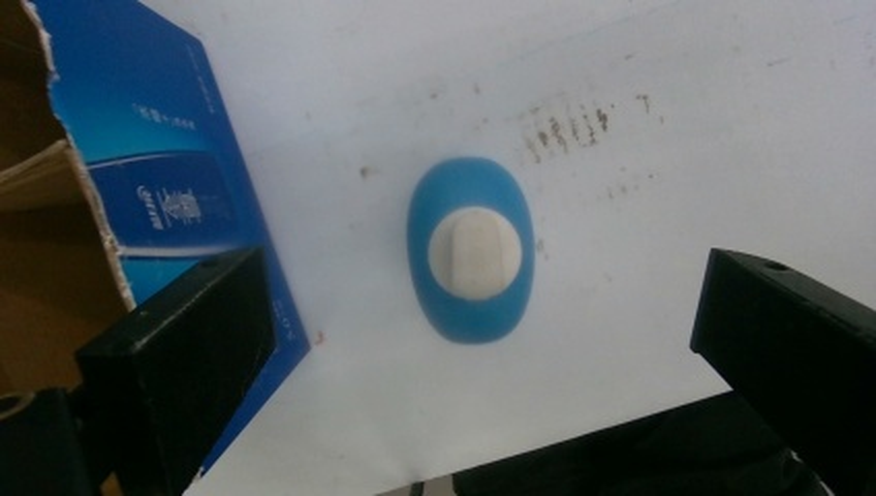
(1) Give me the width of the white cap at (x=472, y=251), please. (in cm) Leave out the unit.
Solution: 3.1
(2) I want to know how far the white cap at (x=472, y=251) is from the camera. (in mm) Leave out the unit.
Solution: 147
